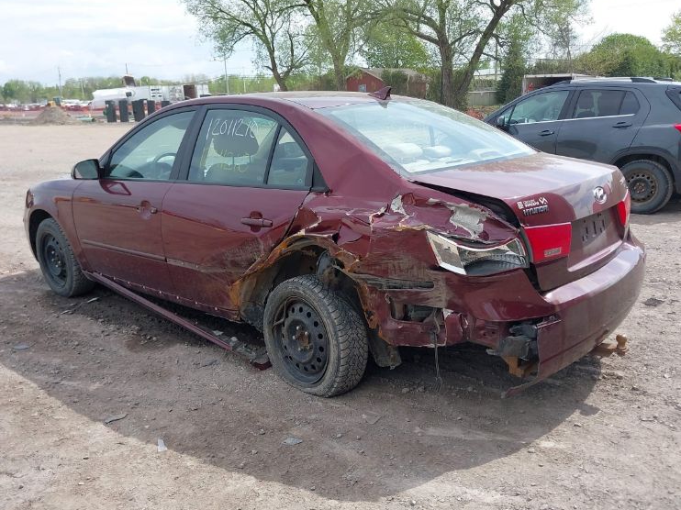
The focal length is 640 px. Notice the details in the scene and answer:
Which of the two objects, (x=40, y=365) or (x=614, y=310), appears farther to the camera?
(x=40, y=365)

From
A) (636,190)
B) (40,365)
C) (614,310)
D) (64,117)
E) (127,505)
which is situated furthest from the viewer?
(64,117)

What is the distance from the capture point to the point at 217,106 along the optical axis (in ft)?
14.5

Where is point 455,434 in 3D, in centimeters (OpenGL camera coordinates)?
(60, -94, -337)

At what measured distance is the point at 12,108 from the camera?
7662cm

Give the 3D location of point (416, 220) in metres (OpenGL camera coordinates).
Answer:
(0.37, 0.17, -3.17)

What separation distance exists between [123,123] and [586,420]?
44489 mm

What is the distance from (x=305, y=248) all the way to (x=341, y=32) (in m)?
29.1

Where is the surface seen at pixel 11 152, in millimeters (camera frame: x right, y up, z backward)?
(-11160, 3470, -21649)

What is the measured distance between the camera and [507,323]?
3116 mm

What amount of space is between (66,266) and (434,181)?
3.80m

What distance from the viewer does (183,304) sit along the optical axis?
15.2ft

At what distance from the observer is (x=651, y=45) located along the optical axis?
36.1m

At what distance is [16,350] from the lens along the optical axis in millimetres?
4733

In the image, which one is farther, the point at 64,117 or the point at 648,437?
the point at 64,117

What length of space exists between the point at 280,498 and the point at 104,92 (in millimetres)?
78120

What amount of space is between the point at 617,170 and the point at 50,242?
4768 millimetres

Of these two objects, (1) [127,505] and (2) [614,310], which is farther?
(2) [614,310]

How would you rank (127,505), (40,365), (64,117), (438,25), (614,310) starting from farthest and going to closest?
(64,117), (438,25), (40,365), (614,310), (127,505)

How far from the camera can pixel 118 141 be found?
524cm

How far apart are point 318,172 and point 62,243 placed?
3052 millimetres

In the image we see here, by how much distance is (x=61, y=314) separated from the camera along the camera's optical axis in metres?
5.49

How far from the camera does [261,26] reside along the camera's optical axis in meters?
40.1
